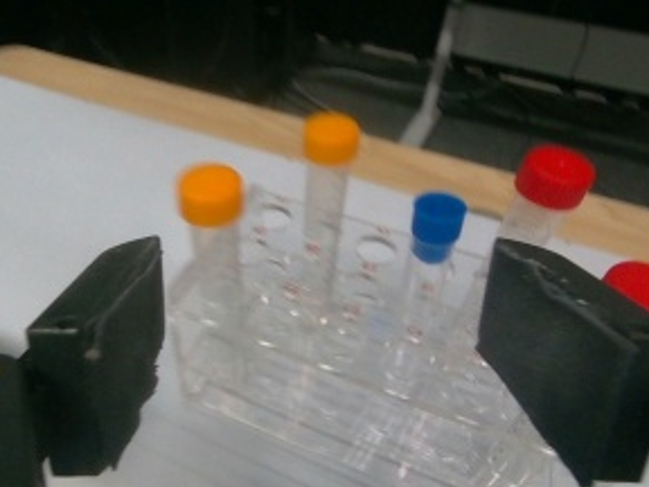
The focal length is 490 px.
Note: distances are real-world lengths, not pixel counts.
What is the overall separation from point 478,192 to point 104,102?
1.157ft

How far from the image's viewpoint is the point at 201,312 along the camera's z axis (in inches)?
6.97

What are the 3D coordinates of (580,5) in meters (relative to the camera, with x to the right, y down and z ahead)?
(0.808, -0.758, 1.640)

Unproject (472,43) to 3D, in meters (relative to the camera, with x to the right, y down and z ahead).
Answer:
(0.451, -0.617, 1.562)

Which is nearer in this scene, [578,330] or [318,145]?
[578,330]

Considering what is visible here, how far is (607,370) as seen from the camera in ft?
0.24

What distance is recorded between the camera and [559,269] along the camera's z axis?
89 mm

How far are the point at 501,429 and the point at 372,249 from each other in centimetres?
8.5

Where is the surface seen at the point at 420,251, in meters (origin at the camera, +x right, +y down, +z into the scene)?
(0.031, 0.003, 0.164)

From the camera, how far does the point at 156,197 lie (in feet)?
1.08

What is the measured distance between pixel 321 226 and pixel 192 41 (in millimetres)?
1430

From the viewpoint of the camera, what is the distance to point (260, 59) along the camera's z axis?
1546 millimetres

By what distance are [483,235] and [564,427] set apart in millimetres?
266

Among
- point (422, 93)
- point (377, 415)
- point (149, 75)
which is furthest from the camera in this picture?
point (422, 93)

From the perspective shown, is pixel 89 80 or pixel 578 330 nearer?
pixel 578 330

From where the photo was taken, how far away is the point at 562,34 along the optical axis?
4.774ft

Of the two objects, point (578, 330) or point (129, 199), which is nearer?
point (578, 330)

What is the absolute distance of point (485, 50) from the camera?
1.56m

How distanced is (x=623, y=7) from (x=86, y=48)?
1.66 m

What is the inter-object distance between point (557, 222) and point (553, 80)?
79.42 inches

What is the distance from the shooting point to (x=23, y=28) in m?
1.23

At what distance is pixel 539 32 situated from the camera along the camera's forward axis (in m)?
1.48

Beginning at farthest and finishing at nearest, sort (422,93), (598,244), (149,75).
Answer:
(422,93)
(149,75)
(598,244)
